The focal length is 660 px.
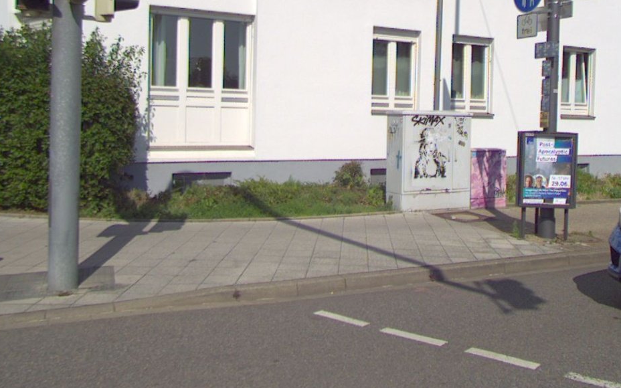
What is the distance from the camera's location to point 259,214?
9391mm

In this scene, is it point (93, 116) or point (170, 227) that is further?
point (93, 116)

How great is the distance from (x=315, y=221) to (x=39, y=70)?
4.31 meters

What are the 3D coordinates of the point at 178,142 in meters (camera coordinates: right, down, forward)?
(-2.18, -0.84, 11.08)

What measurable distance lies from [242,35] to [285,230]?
14.8 ft

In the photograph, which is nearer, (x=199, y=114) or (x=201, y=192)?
(x=201, y=192)

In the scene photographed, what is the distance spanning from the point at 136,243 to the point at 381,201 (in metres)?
4.21

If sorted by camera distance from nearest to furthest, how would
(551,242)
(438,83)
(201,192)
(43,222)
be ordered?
(551,242) < (43,222) < (201,192) < (438,83)

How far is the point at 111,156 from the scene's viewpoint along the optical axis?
9232 mm

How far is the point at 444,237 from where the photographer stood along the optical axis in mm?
8282

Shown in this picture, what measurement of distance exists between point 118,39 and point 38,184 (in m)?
2.25

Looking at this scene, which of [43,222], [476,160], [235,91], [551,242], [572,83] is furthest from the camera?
[572,83]

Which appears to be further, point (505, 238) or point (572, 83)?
point (572, 83)

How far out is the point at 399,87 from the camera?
513 inches

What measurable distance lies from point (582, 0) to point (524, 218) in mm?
7142

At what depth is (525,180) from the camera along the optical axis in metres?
8.28

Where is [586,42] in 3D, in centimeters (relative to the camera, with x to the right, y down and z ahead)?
(632, -332, 1476)

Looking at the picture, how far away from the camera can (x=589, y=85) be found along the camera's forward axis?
15.3 metres

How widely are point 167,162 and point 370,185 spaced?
11.0ft

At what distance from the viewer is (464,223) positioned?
30.4 ft

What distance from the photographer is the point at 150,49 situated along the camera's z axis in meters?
10.7

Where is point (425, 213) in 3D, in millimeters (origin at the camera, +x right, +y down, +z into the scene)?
(1750, 271, 10094)

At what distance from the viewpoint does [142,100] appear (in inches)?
416
